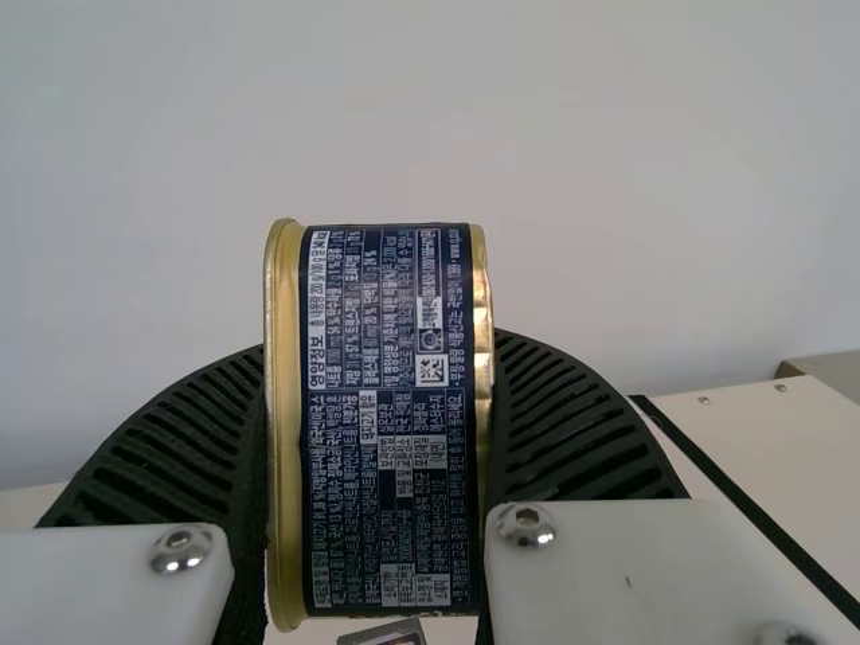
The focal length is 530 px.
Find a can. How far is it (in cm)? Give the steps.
Pixel: (378, 350)
Edges: (378, 225), (378, 614)
Apparent size = 614 - 225 = 389 px
Physical size ≈ 7.6 cm
Distance = focal length * physical size / apparent size = 530 * 7.6 / 389 = 10.4 cm
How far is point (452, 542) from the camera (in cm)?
10.1
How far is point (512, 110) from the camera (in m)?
0.472
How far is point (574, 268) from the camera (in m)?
0.584
